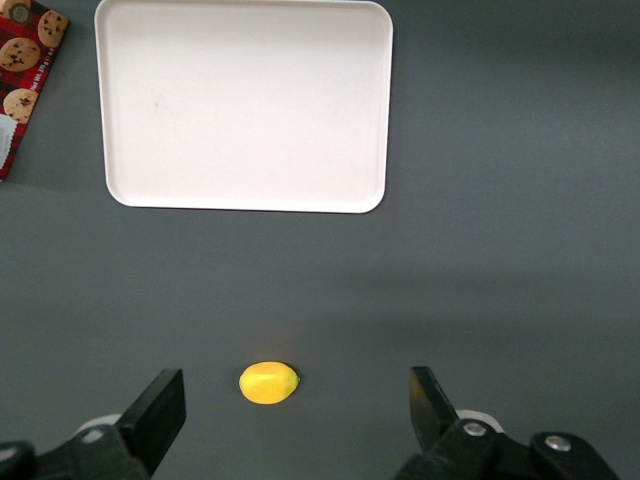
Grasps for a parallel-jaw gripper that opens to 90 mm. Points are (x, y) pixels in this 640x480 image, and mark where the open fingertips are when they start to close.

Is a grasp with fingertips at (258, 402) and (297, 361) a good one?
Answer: Yes

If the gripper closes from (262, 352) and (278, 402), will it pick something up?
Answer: Yes

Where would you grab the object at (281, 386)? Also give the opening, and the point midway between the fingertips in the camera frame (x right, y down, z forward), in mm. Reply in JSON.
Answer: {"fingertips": [[253, 349], [254, 405]], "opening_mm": 89, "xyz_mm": [-102, 195, 570]}

